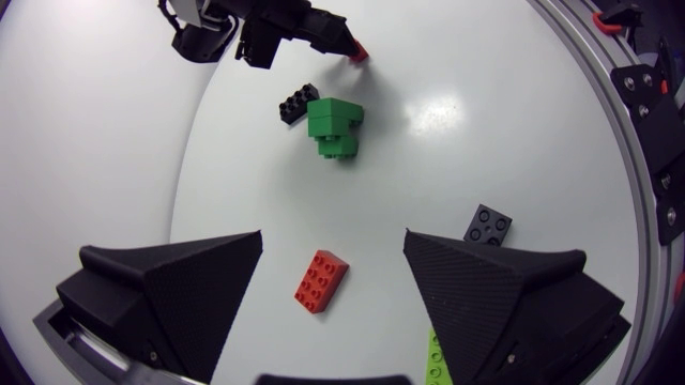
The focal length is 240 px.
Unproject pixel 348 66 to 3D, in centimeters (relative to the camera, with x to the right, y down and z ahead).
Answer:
(2.5, -15.6, 33.2)

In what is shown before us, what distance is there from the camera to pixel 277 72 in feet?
1.474

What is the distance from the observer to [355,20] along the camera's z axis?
1.185ft

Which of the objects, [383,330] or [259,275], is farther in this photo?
[259,275]

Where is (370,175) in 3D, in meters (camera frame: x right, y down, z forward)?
(0.042, 0.002, 0.255)

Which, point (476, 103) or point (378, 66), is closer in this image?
point (476, 103)

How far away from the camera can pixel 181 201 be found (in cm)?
55.4

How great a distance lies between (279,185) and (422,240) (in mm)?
268

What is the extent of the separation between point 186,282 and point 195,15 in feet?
0.851

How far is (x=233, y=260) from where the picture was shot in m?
0.082

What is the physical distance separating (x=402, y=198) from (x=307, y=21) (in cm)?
20.9

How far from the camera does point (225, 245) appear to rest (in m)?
0.078

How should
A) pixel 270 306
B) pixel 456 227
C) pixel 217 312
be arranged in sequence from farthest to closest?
1. pixel 270 306
2. pixel 456 227
3. pixel 217 312

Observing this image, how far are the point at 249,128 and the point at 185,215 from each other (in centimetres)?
28.5

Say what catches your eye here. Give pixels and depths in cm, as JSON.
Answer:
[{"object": "longer red brick", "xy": [322, 280], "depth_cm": 22.6}]

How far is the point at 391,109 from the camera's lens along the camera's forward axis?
26.6 cm

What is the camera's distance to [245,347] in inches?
11.00

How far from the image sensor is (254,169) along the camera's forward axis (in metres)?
0.384
